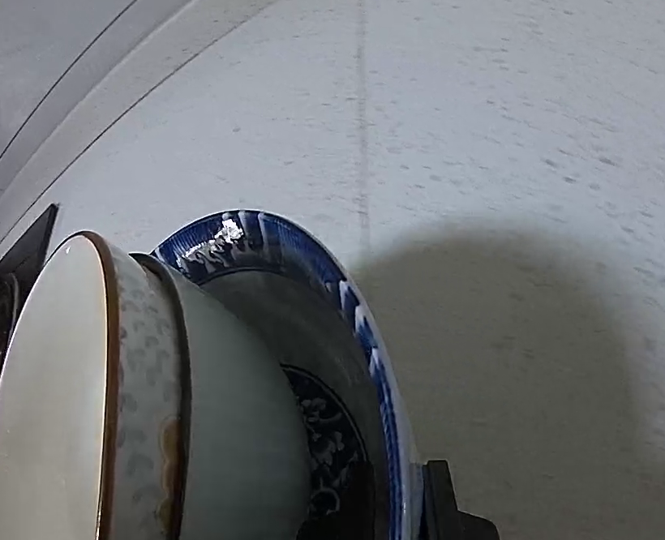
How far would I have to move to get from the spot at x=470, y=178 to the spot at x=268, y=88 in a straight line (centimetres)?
19.9 cm
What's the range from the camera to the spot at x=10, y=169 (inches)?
25.9 in
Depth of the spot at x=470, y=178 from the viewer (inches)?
8.5 in
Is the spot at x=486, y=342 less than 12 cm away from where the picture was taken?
No
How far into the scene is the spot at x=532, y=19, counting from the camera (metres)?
0.233 m
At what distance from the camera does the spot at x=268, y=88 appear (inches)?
13.9 in
